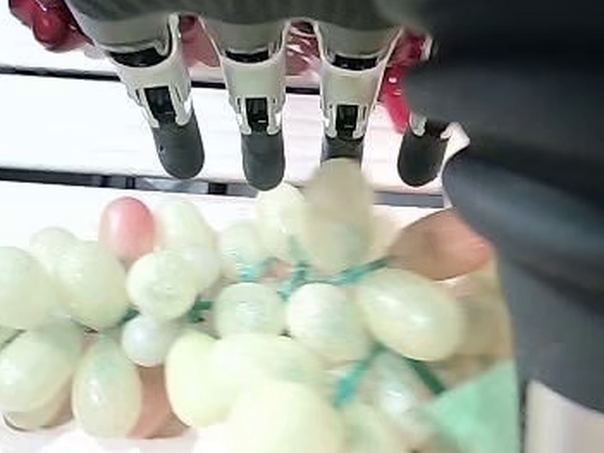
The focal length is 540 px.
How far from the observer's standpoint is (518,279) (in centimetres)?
6.6

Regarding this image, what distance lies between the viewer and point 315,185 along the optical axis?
0.175 m

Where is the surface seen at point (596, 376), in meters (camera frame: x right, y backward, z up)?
(0.035, -0.064, -0.018)

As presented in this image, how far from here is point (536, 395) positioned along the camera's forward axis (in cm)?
7.3

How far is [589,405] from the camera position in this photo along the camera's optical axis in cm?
6.6

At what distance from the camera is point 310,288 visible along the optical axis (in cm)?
15.2

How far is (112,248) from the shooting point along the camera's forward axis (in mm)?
181

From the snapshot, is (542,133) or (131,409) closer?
(542,133)

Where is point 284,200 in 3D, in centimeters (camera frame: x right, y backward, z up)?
(-0.6, -18.3, 0.8)

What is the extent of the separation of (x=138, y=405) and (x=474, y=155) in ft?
0.455

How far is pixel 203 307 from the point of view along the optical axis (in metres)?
0.169

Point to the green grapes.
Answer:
[172, 338]

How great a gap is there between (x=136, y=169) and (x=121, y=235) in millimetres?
79

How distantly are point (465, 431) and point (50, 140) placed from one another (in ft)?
0.781

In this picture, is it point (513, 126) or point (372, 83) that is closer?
point (513, 126)

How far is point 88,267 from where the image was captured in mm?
170

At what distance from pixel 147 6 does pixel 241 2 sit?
0.049 feet

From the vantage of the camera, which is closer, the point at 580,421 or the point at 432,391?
the point at 580,421
